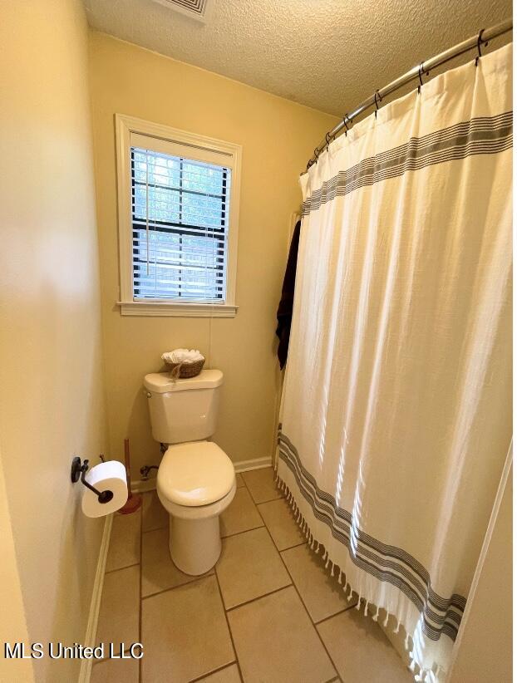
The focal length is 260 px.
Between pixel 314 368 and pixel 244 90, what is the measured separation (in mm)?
1632

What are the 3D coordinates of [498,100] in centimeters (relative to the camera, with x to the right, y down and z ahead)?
(63, -63, 68)

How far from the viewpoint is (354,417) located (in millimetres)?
1080

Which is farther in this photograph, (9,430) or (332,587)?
(332,587)

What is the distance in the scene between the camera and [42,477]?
21.9 inches

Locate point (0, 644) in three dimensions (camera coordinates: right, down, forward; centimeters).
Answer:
(-38, 44, 38)

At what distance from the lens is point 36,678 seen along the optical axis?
19.7 inches

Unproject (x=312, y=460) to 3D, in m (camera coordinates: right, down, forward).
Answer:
(0.29, 0.63, 1.38)

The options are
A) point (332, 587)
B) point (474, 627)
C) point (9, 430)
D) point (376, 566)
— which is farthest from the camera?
point (332, 587)

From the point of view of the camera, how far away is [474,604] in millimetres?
658

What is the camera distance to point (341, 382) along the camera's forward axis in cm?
117

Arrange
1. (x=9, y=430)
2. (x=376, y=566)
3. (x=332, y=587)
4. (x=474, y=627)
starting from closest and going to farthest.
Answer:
(x=9, y=430)
(x=474, y=627)
(x=376, y=566)
(x=332, y=587)

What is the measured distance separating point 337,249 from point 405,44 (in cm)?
98

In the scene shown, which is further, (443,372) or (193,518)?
(193,518)

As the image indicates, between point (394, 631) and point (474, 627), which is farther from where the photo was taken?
point (394, 631)

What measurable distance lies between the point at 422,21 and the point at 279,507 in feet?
8.34

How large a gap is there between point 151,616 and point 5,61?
1736 millimetres

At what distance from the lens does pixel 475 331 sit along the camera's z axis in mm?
718

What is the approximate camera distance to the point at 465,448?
73cm

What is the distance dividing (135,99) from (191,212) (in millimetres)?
567

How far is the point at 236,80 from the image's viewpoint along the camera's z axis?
1454 mm

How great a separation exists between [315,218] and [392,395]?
100 centimetres

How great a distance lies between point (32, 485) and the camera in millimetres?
504
